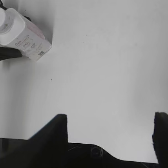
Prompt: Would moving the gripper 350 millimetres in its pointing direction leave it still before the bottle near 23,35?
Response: nope

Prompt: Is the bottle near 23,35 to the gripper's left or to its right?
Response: left

